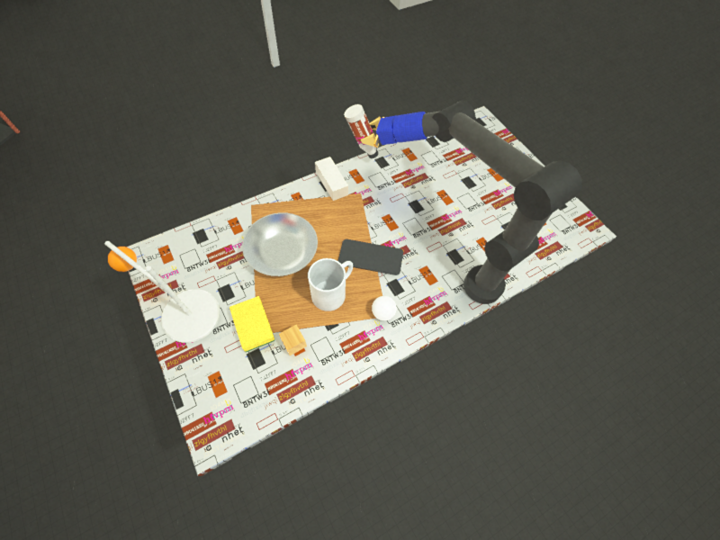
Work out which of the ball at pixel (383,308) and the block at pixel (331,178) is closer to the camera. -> The nearer to the camera, of the ball at pixel (383,308) and the block at pixel (331,178), is the ball.
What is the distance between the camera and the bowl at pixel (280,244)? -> The image puts the bowl at pixel (280,244) at a depth of 101.5 centimetres.
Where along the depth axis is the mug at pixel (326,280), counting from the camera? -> As far as I can tell, the mug at pixel (326,280) is 96.8 centimetres from the camera.
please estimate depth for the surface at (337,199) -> The image puts the surface at (337,199) at a depth of 109.7 centimetres.
